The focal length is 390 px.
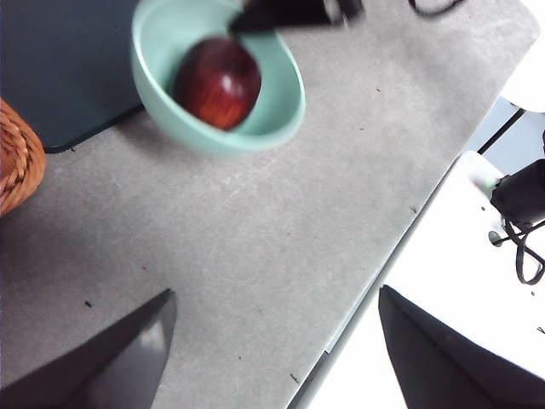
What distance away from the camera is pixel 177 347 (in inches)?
10.92

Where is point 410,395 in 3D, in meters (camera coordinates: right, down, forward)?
(0.034, 0.049, 0.099)

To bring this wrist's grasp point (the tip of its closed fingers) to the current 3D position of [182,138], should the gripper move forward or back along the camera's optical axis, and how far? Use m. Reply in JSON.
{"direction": "forward", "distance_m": 0.149}

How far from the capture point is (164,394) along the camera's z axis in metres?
0.263

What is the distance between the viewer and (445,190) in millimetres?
450

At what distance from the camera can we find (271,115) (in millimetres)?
318

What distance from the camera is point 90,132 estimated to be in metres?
0.314

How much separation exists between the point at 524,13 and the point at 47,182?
0.862m

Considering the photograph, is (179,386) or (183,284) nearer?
(179,386)

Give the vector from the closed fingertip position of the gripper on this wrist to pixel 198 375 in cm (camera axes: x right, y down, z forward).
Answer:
(-5.8, 9.1, 15.2)

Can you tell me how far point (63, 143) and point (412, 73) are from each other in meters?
0.429

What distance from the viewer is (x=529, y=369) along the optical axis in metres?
0.389

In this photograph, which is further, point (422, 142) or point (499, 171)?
point (499, 171)

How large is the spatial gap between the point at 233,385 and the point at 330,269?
0.419 feet

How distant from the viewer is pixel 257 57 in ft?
1.052

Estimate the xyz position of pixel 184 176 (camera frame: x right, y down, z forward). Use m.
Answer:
(-0.081, -0.024, 0.333)

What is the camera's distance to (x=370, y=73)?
0.487 m

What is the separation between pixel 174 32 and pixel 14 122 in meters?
0.128

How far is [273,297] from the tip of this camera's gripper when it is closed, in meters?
0.201

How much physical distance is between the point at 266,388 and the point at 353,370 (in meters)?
0.077

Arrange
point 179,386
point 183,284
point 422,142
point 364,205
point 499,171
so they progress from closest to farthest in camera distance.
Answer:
point 179,386, point 183,284, point 364,205, point 422,142, point 499,171

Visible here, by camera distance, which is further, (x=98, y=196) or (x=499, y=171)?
(x=499, y=171)

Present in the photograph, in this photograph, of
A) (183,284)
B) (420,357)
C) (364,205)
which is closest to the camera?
(420,357)

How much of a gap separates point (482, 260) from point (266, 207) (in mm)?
253

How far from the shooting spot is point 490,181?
0.488 metres

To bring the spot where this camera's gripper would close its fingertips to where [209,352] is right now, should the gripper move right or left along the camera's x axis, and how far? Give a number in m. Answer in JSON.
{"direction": "left", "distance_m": 0.051}

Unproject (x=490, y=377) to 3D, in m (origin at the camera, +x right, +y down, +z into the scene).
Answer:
(0.040, 0.032, 0.073)
